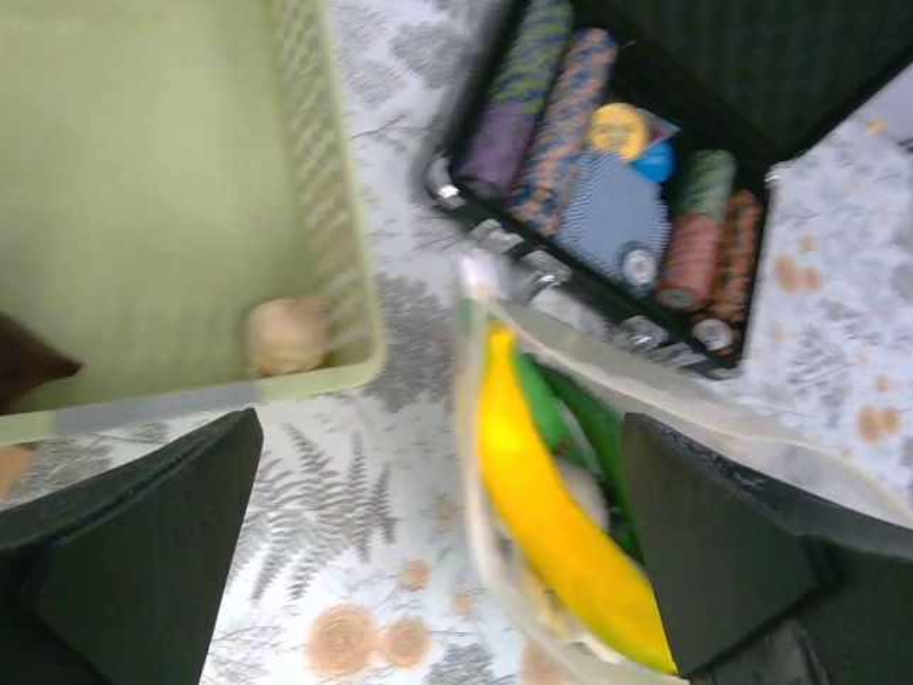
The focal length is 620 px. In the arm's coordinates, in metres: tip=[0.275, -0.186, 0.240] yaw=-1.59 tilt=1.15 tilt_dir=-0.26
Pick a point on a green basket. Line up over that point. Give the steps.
Green basket: at (196, 401)
Where the gripper would land: (251, 456)
Gap right in the picture ≈ -0.040 m
Gap up in the picture ≈ 0.019 m
Picture right, in the arm's axes = (cos(yaw), sin(yaw)) = (cos(-1.59), sin(-1.59)) = (-0.019, -1.000)
Picture up, in the arm's axes = (-sin(yaw), cos(yaw)) = (1.000, -0.019)
Move = gap right × picture right + gap up × picture up = -0.040 × (-0.019, -1.000) + 0.019 × (1.000, -0.019) = (0.020, 0.040) m
Target = tip + move = (0.275, -0.186) + (0.020, 0.040) = (0.295, -0.146) m
Distance to move = √(0.020² + 0.040²) = 0.045 m
Lined up to begin with (within 0.02 m)? 0.045 ≥ 0.02, so no
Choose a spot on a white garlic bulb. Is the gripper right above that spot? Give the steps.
White garlic bulb: at (284, 333)
Where the gripper would land: (251, 456)
Gap right in the picture ≈ 0.004 m
Gap up in the picture ≈ 0.061 m
Picture right, in the arm's axes = (cos(yaw), sin(yaw)) = (cos(-1.59), sin(-1.59)) = (-0.019, -1.000)
Picture up, in the arm's axes = (-sin(yaw), cos(yaw)) = (1.000, -0.019)
Move = gap right × picture right + gap up × picture up = 0.004 × (-0.019, -1.000) + 0.061 × (1.000, -0.019) = (0.061, -0.005) m
Target = tip + move = (0.275, -0.186) + (0.061, -0.005) = (0.336, -0.191) m
Distance to move = √(0.061² + (-0.005)²) = 0.061 m
Lined up (within 0.02 m)? 0.061 ≥ 0.02, so no
